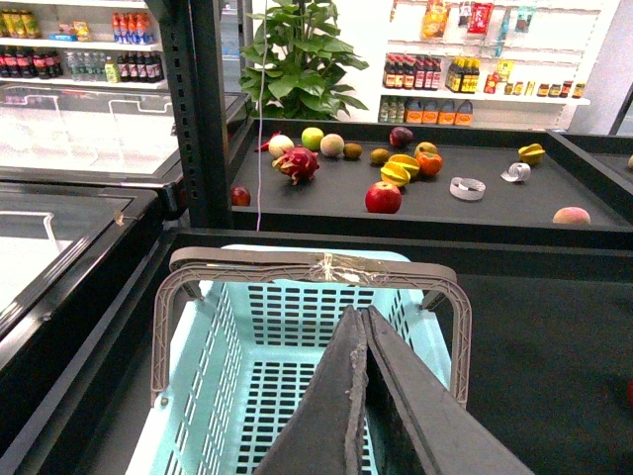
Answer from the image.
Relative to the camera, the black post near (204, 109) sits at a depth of 744 millimeters.
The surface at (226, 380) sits 537 millimeters from the camera.
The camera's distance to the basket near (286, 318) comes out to 625 millimeters.
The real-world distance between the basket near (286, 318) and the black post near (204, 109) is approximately 423 millimeters.
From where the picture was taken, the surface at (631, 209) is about 1128 millimeters away.
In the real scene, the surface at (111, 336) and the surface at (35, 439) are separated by 166 millimeters, point to point.
